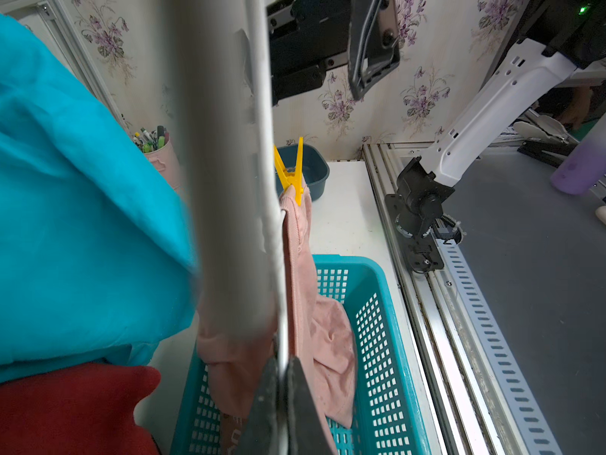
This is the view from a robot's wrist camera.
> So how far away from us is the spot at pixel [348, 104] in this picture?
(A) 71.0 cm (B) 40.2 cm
(A) 71.0 cm
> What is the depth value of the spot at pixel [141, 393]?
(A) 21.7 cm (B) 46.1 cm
(A) 21.7 cm
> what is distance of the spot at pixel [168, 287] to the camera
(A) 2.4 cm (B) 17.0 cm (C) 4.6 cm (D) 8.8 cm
(B) 17.0 cm
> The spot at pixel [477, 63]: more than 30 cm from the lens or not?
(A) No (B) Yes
(B) Yes
